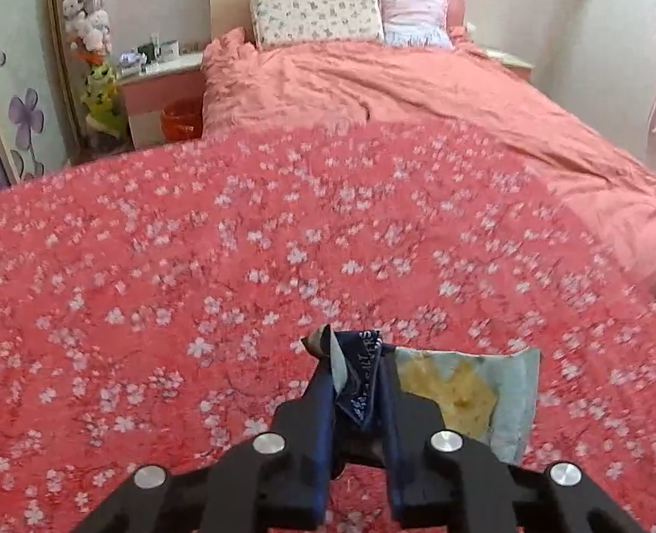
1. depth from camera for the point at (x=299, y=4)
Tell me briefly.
Relative to the camera, the point at (x=299, y=4) sits at a depth of 159.4 centimeters.
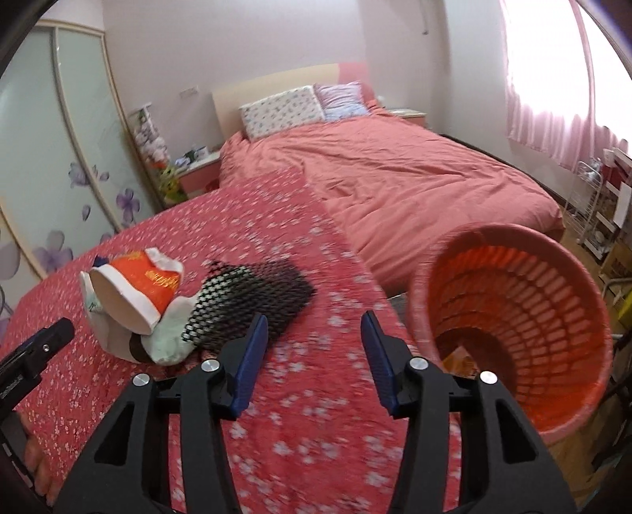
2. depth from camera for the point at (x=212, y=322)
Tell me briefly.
Relative to the camera, the point at (x=212, y=322) sits at a depth of 17.0 centimeters.
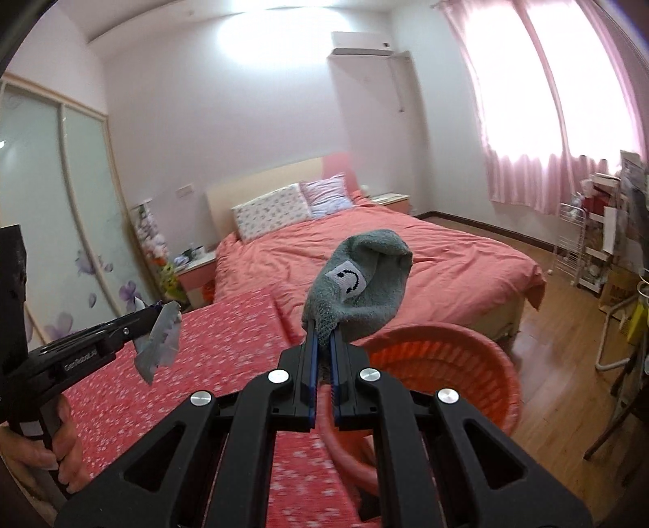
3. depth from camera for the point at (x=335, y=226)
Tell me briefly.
Relative to the camera, the point at (x=335, y=226) sits at a depth of 191.5 centimeters.
